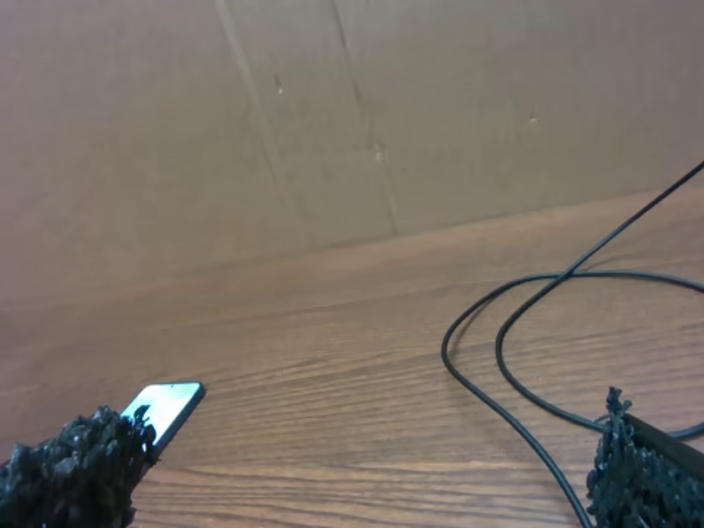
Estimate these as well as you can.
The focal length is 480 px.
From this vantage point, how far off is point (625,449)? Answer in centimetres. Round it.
Somewhere near 8cm.
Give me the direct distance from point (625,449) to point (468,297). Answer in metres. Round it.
0.39m or so.
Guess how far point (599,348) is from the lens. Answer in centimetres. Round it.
About 35cm from the camera.
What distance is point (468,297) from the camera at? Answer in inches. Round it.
The depth is 18in.
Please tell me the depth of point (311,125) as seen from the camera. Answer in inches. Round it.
Somewhere near 24in.
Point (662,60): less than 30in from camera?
yes
